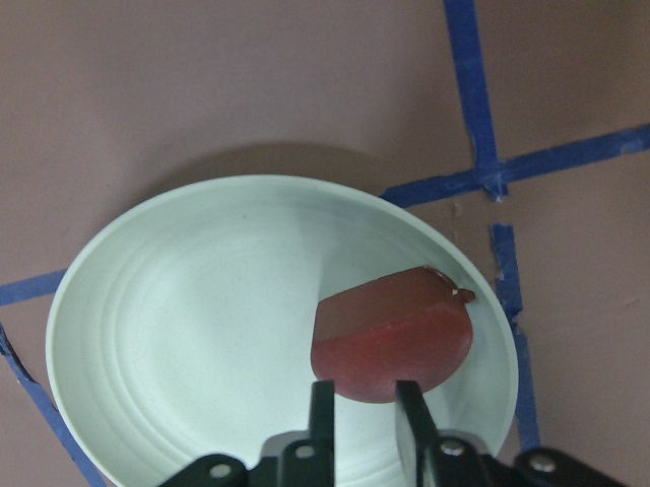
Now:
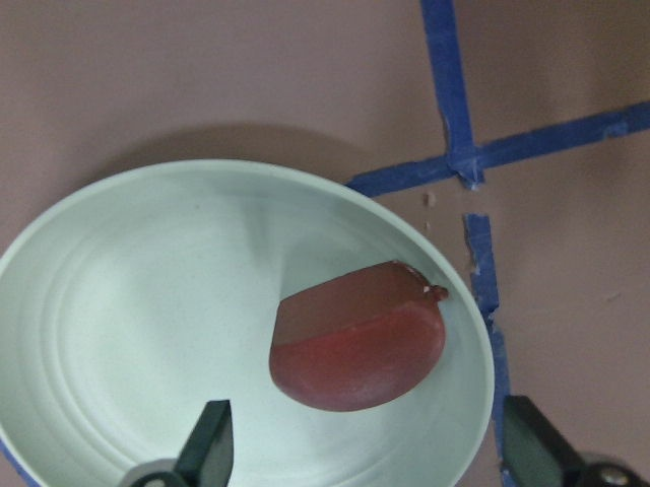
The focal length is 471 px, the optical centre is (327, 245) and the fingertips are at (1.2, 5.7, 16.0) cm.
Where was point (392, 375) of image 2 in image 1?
[423, 370]
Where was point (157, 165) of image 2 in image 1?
[213, 180]
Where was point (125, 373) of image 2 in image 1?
[175, 367]
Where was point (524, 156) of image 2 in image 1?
[546, 171]
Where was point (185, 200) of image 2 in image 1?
[234, 210]
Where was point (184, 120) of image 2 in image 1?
[234, 139]
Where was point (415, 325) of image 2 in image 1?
[445, 324]
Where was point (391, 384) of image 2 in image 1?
[423, 378]
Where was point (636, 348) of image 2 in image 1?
out of view
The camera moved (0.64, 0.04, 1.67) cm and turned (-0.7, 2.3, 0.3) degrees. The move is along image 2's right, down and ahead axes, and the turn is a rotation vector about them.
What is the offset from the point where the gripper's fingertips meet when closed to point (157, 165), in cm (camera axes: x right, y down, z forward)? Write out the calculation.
Match in image 1: (213, 180)
Lens distortion: small
Corrected for the turn = (213, 180) rotated by (0.7, -2.3, -0.3) degrees = (192, 174)
Disparity in x = 192 - 157 = 35 px
Pixels from centre = 192 - 327 = -135 px
Depth = (focal length * move right - pixels from centre * move ahead) / disparity = (471 * 0.64 - (-135) * 1.67) / 35 = (301.44 - (-225.45)) / 35 = 526.89 / 35 = 15.1 cm
Right of the camera = (x - centre x) * depth / focal length = (157 - 327) * 15.1 / 471 = -5.5 cm
Down from the camera = (y - centre y) * depth / focal length = (165 - 245) * 15.1 / 471 = -2.6 cm
From the fingertips = (right, down, depth) - fingertips = (-5.5, -2.6, 15.1) - (1.2, 5.7, 16.0) = (-6.7, -8.3, -0.9) cm
Would closing now pinch that exact spot? no
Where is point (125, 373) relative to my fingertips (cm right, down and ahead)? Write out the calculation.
Match in image 1: (175, 367)
Lens distortion: small
Corrected for the turn = (175, 367) rotated by (0.7, -2.3, -0.3) degrees = (155, 363)
Disparity in x = 155 - 125 = 30 px
Pixels from centre = 155 - 327 = -172 px
Depth = (focal length * move right - pixels from centre * move ahead) / disparity = (471 * 0.64 - (-172) * 1.67) / 30 = (301.44 - (-287.24)) / 30 = 588.68 / 30 = 19.6 cm
Right of the camera = (x - centre x) * depth / focal length = (125 - 327) * 19.6 / 471 = -8.4 cm
Down from the camera = (y - centre y) * depth / focal length = (373 - 245) * 19.6 / 471 = 5.3 cm
From the fingertips = (right, down, depth) - fingertips = (-8.4, 5.3, 19.6) - (1.2, 5.7, 16.0) = (-9.6, -0.4, 3.6) cm
Would closing now pinch that exact spot? no
